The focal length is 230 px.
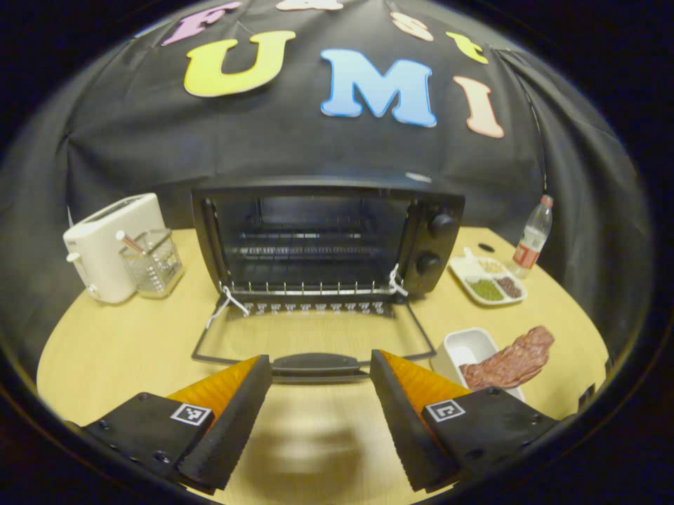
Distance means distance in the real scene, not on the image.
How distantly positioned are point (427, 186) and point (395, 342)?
239mm

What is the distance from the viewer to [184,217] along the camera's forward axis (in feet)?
1.775

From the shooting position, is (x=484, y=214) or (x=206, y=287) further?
(x=484, y=214)

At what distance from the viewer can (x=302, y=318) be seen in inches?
11.91

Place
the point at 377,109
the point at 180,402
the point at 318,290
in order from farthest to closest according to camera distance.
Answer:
the point at 377,109, the point at 318,290, the point at 180,402

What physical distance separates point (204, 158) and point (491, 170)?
0.928 metres

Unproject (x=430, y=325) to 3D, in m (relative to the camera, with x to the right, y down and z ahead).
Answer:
(0.143, 0.121, 0.300)

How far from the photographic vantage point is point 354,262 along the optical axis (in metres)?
0.399

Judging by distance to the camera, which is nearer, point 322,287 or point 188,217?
point 322,287

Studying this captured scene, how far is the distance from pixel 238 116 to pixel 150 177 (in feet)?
1.059

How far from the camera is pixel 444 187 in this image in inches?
11.17

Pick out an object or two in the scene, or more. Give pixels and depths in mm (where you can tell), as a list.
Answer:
- white tray [465,347]: 245 mm
- black electric oven [328,238]
- round wooden table [111,351]

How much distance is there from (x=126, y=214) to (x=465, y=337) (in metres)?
0.585

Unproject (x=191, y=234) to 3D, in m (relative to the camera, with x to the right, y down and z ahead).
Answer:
(-0.403, -0.060, 0.529)

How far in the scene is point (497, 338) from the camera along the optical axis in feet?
0.858

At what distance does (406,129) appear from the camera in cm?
54.6

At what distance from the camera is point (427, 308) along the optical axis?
33.2 centimetres

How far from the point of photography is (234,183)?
22.6cm
